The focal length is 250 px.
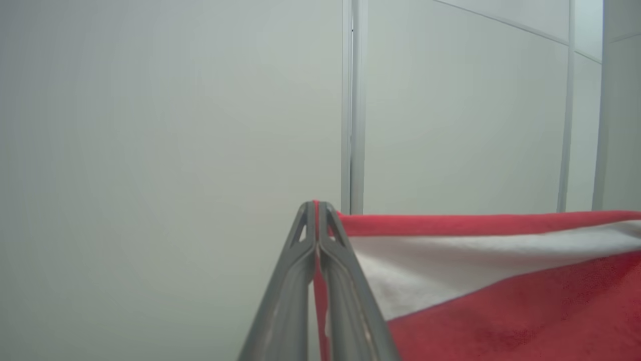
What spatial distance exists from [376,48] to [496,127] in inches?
17.84

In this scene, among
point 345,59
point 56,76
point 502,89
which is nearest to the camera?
point 56,76

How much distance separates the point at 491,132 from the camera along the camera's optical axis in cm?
73.7

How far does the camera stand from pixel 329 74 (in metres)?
0.570

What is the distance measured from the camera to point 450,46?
2.155 ft

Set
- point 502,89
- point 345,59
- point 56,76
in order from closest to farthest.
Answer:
point 56,76 < point 345,59 < point 502,89

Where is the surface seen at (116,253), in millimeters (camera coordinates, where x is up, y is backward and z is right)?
(-121, -464, -400)

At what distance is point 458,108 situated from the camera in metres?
0.690

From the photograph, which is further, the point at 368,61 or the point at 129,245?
the point at 368,61

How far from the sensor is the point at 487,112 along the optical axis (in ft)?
2.367

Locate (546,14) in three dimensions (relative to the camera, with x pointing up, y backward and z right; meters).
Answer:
(0.587, -0.762, 0.742)

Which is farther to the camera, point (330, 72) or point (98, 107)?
point (330, 72)

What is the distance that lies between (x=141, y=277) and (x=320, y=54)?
1.993ft

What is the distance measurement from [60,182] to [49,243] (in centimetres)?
11.5

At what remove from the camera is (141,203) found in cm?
47.2

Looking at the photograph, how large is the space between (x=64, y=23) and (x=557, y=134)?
4.443 ft

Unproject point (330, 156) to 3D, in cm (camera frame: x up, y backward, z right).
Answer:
(8.5, -59.7, 2.2)

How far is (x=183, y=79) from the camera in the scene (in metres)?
0.478

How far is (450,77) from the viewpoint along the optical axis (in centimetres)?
66.9

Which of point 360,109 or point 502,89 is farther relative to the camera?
point 502,89

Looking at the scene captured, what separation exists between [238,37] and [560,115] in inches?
41.53

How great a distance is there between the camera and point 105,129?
440 millimetres

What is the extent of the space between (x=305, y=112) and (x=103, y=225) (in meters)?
0.467
